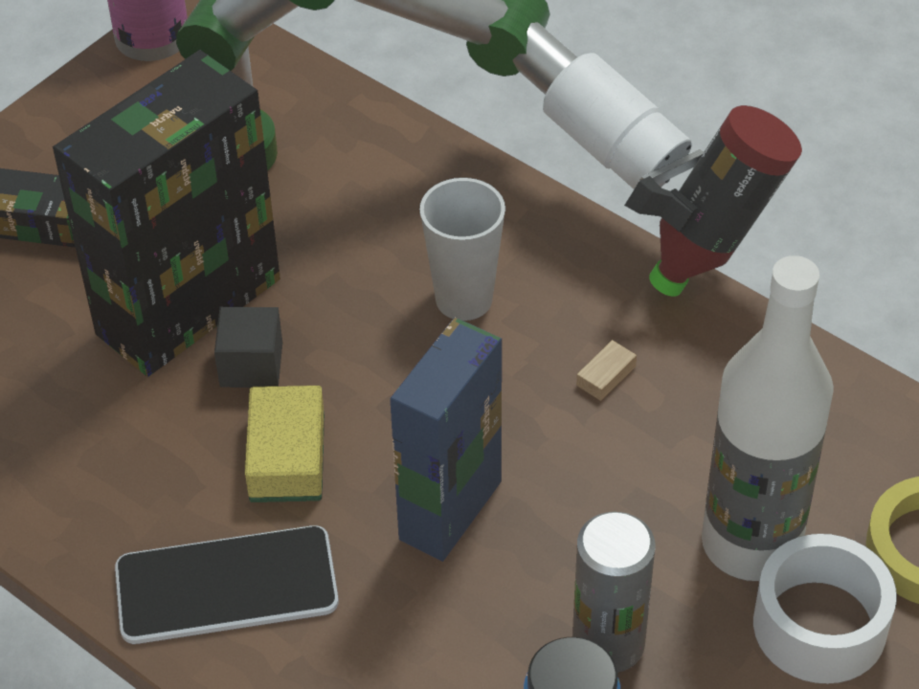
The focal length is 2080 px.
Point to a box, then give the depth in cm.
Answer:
[170,210], 158.3 cm

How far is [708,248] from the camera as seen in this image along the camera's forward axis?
166.0 cm

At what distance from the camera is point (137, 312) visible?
1.622 metres

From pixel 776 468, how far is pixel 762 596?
4.06 inches

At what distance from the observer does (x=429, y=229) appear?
64.42 inches

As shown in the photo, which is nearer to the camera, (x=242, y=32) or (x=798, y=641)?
(x=798, y=641)

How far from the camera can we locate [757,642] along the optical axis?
151.5 centimetres

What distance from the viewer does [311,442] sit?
1591mm

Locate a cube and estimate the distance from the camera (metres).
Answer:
[248, 346], 1.640 metres

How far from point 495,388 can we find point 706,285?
30.2 cm

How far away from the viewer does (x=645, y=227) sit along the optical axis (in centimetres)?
299.8

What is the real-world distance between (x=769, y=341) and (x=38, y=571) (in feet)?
1.899

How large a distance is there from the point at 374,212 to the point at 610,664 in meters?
0.558

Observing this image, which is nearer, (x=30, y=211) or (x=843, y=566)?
(x=843, y=566)

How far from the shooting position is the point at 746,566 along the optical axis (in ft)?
5.041

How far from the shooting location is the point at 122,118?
1.563 m

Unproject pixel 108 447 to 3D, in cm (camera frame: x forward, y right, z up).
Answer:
(163.8, -27.6, -8.1)

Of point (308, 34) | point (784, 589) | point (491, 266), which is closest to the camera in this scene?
point (784, 589)

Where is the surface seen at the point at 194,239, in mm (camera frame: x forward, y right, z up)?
(1627, -207, 82)
